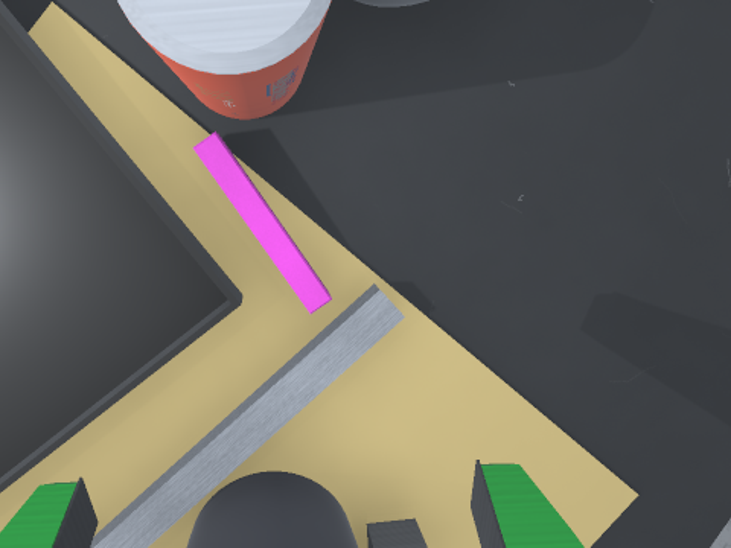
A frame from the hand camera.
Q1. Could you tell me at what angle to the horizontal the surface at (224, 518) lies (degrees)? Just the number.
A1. 88

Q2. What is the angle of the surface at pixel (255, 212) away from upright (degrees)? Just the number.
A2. 90

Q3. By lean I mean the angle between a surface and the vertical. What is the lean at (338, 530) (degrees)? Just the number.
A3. 3

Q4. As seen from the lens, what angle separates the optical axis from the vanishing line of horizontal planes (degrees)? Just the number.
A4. 77

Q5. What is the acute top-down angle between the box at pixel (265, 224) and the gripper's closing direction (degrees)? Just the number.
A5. 58

